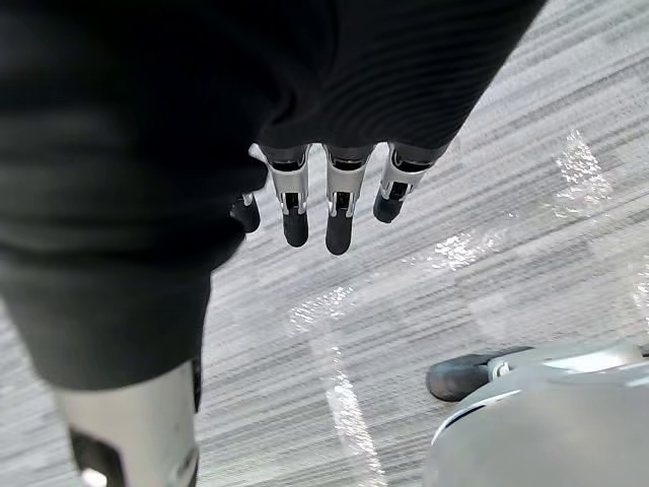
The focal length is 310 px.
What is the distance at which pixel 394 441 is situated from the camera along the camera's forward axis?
1.749ft

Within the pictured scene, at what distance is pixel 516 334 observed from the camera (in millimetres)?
496

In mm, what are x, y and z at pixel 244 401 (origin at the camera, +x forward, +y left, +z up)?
(649, 150, -305)

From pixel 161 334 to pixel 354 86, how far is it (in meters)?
0.06

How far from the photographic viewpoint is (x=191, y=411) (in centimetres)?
6.6

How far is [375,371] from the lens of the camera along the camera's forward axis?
561 mm

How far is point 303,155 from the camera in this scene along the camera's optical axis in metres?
0.12

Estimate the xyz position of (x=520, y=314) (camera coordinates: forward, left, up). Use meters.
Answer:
(0.498, -0.332, -0.093)

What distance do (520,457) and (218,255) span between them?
216 millimetres

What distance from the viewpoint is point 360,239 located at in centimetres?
60.7

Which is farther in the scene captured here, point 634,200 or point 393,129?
point 634,200

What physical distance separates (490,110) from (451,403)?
0.53 meters

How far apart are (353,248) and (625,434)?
18.64 inches

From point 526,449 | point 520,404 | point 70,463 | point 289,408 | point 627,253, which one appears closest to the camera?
point 526,449

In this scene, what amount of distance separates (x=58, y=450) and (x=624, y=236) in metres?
1.38

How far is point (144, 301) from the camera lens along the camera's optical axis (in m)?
0.05

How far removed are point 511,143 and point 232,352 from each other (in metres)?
0.69

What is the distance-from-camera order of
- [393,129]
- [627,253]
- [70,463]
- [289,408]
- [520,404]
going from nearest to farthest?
1. [393,129]
2. [520,404]
3. [627,253]
4. [289,408]
5. [70,463]

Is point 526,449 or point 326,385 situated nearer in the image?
point 526,449

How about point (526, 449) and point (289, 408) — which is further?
point (289, 408)

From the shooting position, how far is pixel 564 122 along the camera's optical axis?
20.50 inches

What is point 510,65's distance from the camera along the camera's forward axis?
56.5cm

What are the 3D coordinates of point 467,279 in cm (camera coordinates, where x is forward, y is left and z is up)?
(53.1, -26.3, -4.0)
